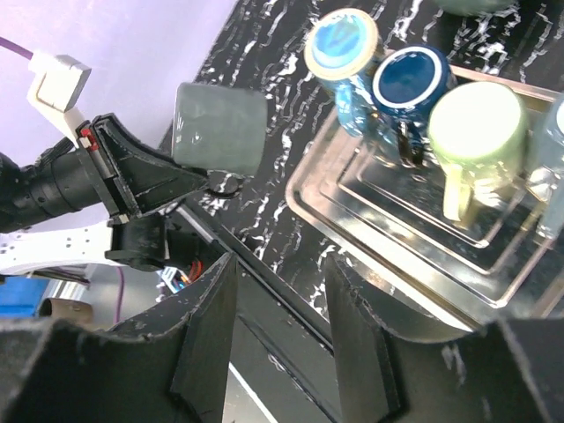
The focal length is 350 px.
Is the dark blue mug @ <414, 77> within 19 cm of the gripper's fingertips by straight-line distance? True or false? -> False.
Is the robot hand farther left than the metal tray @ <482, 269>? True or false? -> True.
